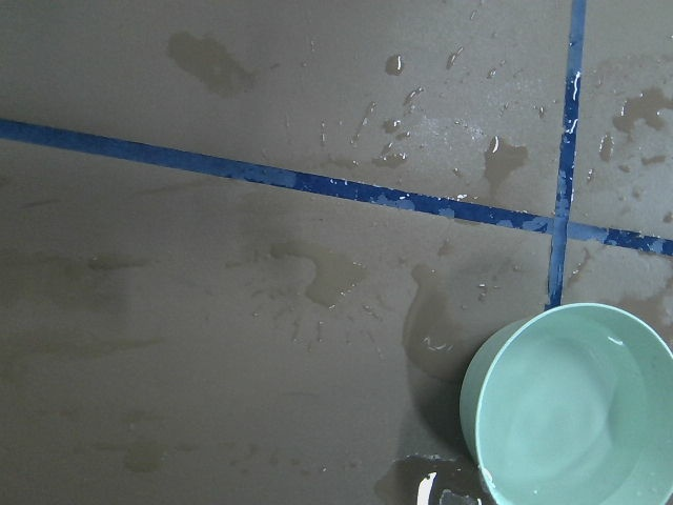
Question: Range to the point at (320, 245)? Tell me briefly.
Answer: Roughly 10.5 inches from the viewpoint.

Question: I need to know if the point at (463, 69) is closer than 30 inches to the camera. True or false?
Answer: True

Question: Along the viewing direction, how far away is the point at (545, 33)? Tell me briefly.
Answer: Roughly 11.8 inches.

Question: Looking at this photo, what's the depth of the point at (583, 356)? Answer in a sentence.
Answer: It's about 11.1 inches away.

Question: camera to the point at (381, 18) distance pls
Tell me briefly.
Answer: About 11.0 inches from the camera.

Question: Could you tell me how far apart the point at (583, 356) and the point at (396, 485) really are? Tell me briefly.
Answer: Roughly 5.1 inches.

